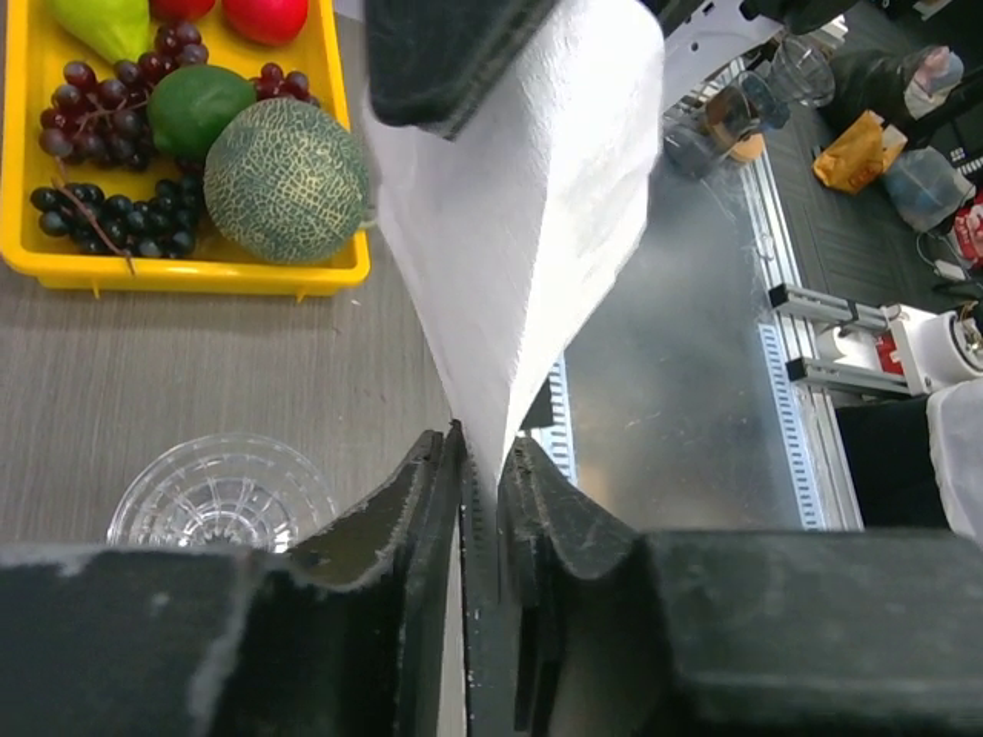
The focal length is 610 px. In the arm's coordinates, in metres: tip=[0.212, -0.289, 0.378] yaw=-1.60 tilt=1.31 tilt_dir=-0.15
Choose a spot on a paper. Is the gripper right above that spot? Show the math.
Paper: at (513, 221)
Going straight down, the gripper lands at: (479, 445)
Error right in the image: about -0.018 m (as if seen from straight overhead; perspective puts the point's pixel right of the landing spot)
Error up in the image: about 0.024 m
Image right, in the arm's axes = (cos(yaw), sin(yaw)) = (cos(-1.60), sin(-1.60)) = (-0.029, -1.000)
Image up, in the arm's axes = (-sin(yaw), cos(yaw)) = (1.000, -0.029)
Move = error right * image right + error up * image up = -0.018 * (-0.029, -1.000) + 0.024 * (1.000, -0.029) = (0.025, 0.017) m
Target = tip + move = (0.212, -0.289) + (0.025, 0.017) = (0.237, -0.272) m
Length of the move = sqrt(0.025^2 + 0.017^2) = 0.030 m
Lined up (within 0.02 m)? 0.030 >= 0.02, so no
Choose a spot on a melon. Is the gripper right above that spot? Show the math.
Melon: at (284, 169)
Going straight down, the gripper lands at: (479, 445)
Error right in the image: about -0.045 m
Error up in the image: about 0.242 m
Image right, in the arm's axes = (cos(yaw), sin(yaw)) = (cos(-1.60), sin(-1.60)) = (-0.029, -1.000)
Image up, in the arm's axes = (-sin(yaw), cos(yaw)) = (1.000, -0.029)
Move = error right * image right + error up * image up = -0.045 * (-0.029, -1.000) + 0.242 * (1.000, -0.029) = (0.243, 0.038) m
Target = tip + move = (0.212, -0.289) + (0.243, 0.038) = (0.455, -0.251) m
Length of the move = sqrt(0.243^2 + 0.038^2) = 0.246 m
Lined up (within 0.02 m)? 0.246 >= 0.02, so no
